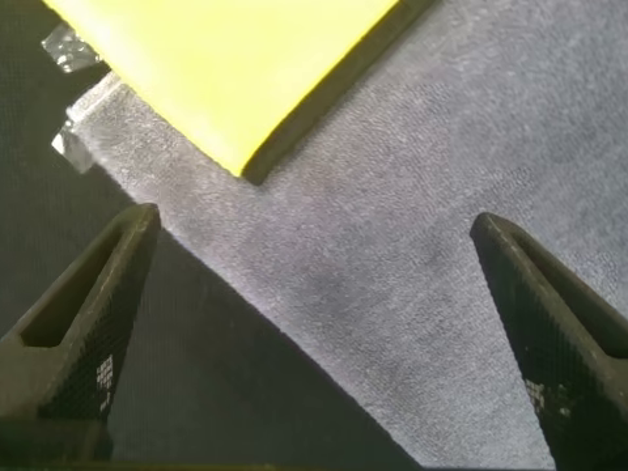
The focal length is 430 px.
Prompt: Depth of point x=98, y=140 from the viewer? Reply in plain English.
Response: 159 millimetres from the camera.

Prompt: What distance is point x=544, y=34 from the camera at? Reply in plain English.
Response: Close to 168 millimetres.

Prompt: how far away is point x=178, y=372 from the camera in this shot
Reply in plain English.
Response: Close to 206 millimetres.

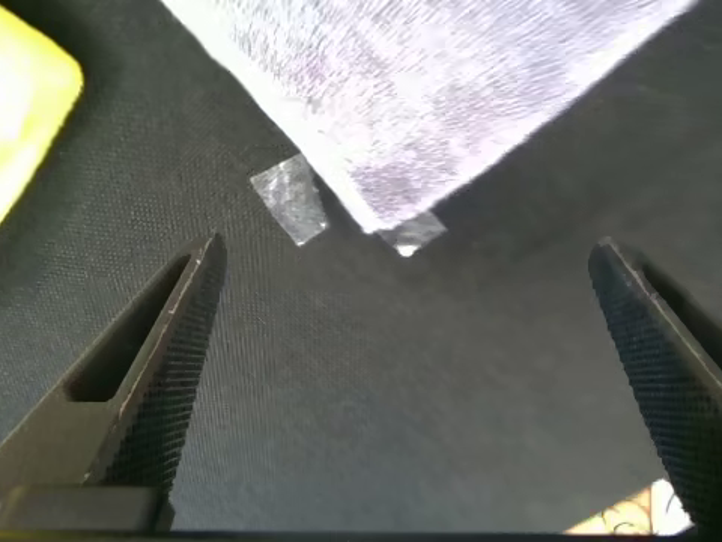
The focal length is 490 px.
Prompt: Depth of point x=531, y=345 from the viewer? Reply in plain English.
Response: 187 millimetres from the camera.

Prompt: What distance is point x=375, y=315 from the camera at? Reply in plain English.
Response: Close to 185 millimetres.

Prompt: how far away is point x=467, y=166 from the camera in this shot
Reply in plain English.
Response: Close to 148 millimetres.

